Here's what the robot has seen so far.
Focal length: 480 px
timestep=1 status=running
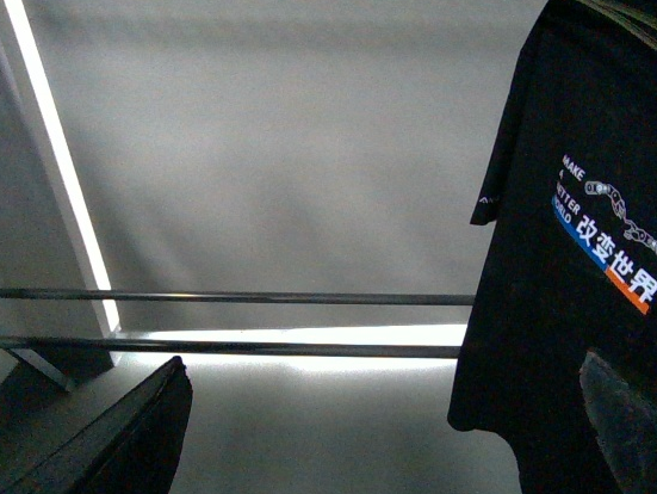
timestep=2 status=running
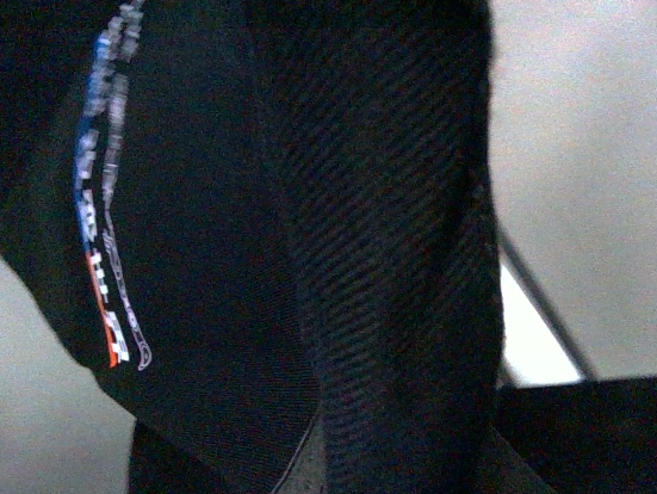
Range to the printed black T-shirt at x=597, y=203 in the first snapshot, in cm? 55.2 cm
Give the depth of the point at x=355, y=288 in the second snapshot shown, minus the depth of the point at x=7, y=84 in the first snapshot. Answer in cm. -112.0 cm
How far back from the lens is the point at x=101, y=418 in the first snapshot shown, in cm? 7.5 cm
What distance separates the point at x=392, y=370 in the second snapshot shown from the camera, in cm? 6.1 cm
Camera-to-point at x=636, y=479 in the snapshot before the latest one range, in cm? 7.8 cm
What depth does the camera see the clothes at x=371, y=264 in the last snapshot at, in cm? 6.1 cm
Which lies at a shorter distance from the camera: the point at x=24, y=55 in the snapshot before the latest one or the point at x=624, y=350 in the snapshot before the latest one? the point at x=624, y=350 in the snapshot before the latest one
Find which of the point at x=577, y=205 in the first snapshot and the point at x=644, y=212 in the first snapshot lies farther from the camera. the point at x=577, y=205 in the first snapshot
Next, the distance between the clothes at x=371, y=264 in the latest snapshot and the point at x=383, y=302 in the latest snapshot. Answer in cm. 0.5 cm
